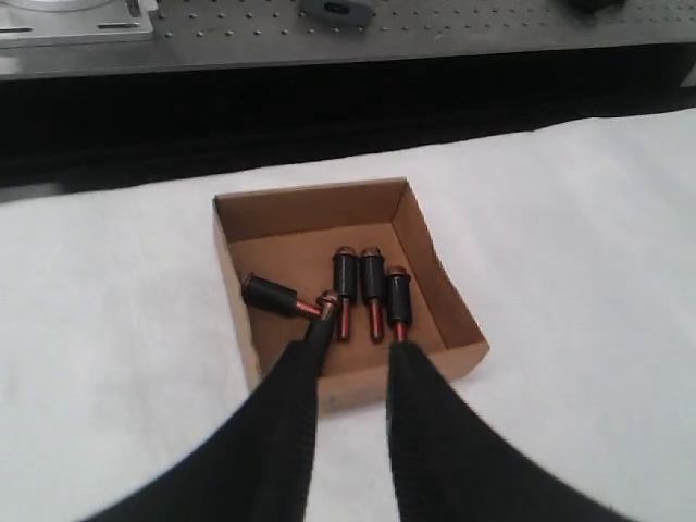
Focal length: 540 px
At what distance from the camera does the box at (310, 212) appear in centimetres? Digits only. 42.7
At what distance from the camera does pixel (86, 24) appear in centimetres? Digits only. 47.5
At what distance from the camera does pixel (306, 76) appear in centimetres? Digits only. 49.8
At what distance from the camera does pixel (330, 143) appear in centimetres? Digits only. 49.8
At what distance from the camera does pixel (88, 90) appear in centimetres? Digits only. 42.9
